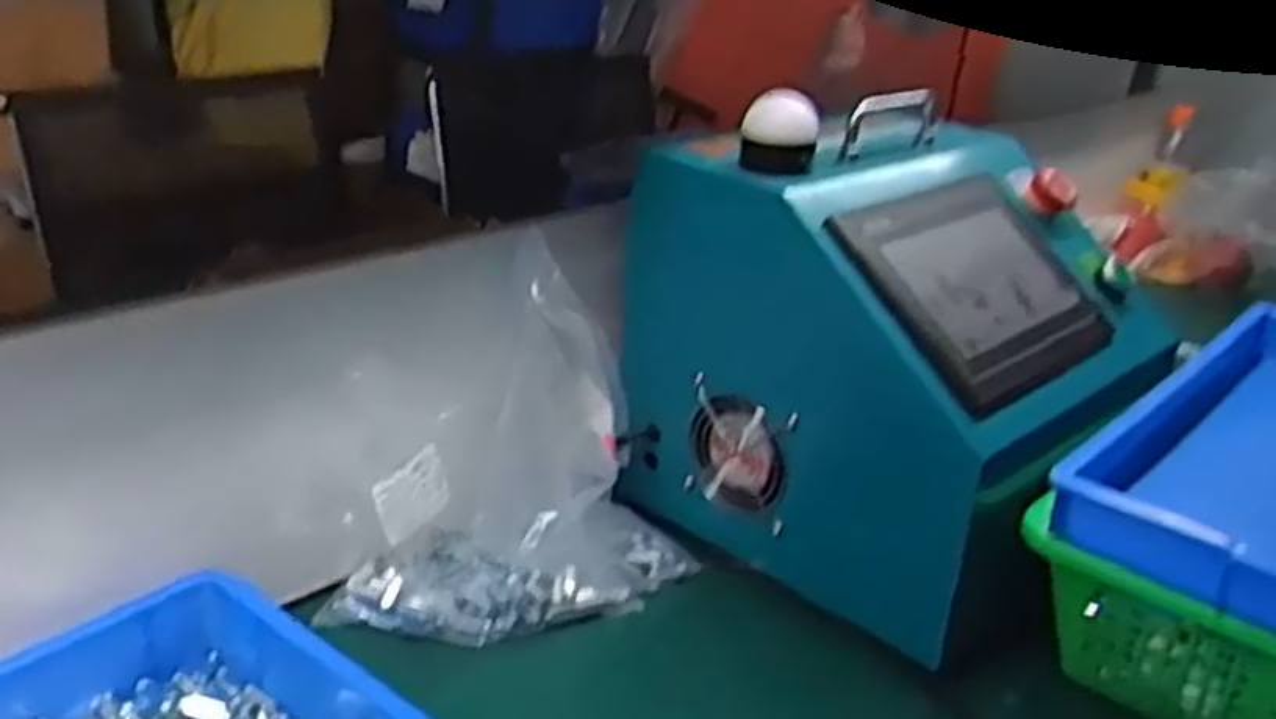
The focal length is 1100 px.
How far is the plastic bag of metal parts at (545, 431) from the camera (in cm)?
72.3
